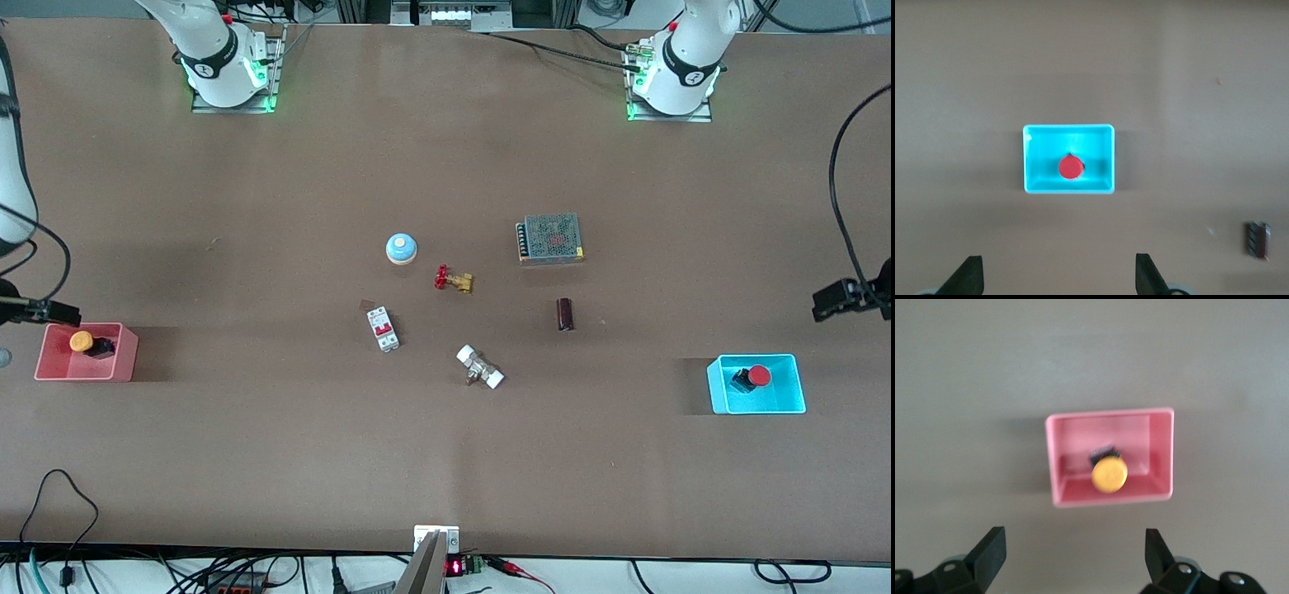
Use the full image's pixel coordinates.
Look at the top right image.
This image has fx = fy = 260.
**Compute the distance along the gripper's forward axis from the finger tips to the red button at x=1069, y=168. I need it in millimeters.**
241 mm

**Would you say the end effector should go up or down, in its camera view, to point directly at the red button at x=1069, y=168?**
up

